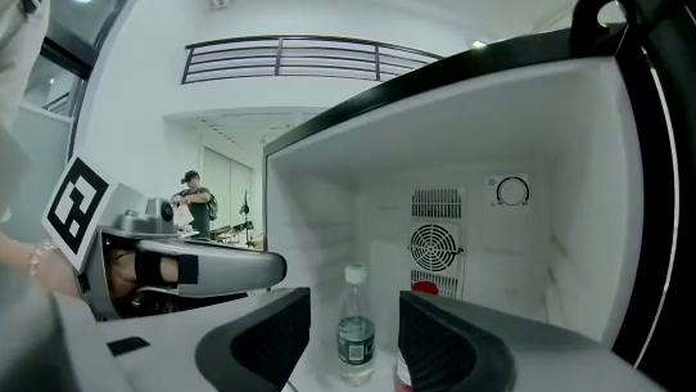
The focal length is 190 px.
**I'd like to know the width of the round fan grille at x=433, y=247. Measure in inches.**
About 3.1 in.

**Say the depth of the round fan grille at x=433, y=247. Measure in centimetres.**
Its depth is about 29.5 cm.

